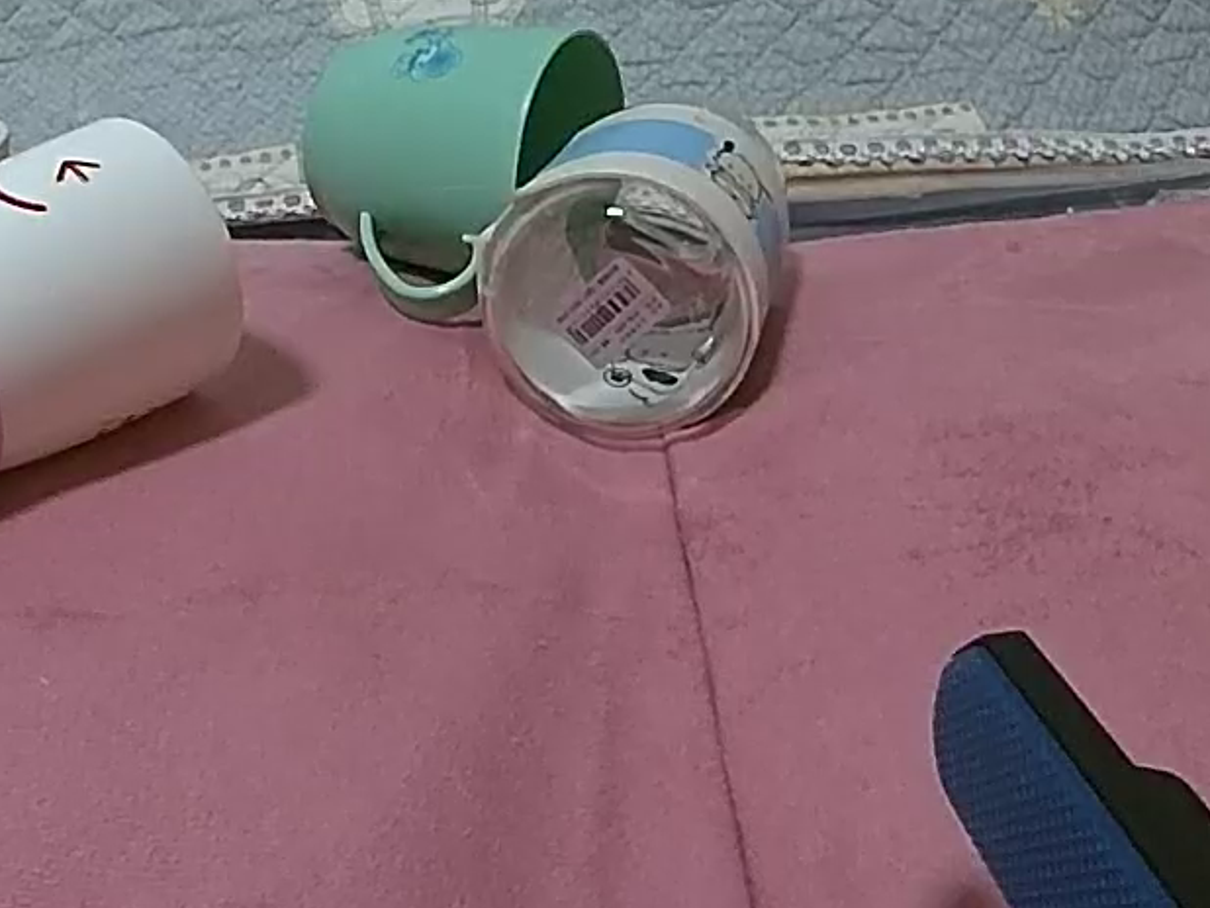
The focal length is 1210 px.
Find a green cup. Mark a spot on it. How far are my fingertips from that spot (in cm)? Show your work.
Where the fingertips would meet: pixel (444, 623), depth ≈ 12.9 cm
Green cup: pixel (433, 124), depth ≈ 38.7 cm
Ahead = object depth − fingertip depth = 38.7 − 12.9 = 25.8 cm
Right of the fingertips ≈ -0.1 cm
Down from the fingertips ≈ -9.0 cm
Total distance = √(ahead² + right² + down²) = √(25.8² + (-0.1)² + (-9.0)²) = 27.3 cm
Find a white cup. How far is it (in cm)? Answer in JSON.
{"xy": [63, 290], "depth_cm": 27.0}
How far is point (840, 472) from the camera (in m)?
0.286
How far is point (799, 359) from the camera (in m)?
0.348
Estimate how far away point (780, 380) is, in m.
0.341
